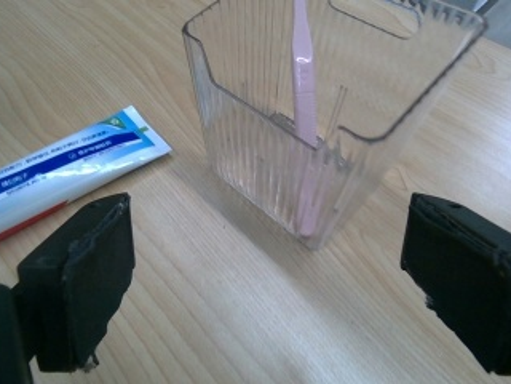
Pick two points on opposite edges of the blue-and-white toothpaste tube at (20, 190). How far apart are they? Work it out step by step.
Real size ≈ 3.8 cm
Edges: (8, 166), (35, 220)
Apparent size = √((35 - 8)² + (220 - 166)²) = 60 px
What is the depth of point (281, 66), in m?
0.245
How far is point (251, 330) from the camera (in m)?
0.189
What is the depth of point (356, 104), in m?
0.224
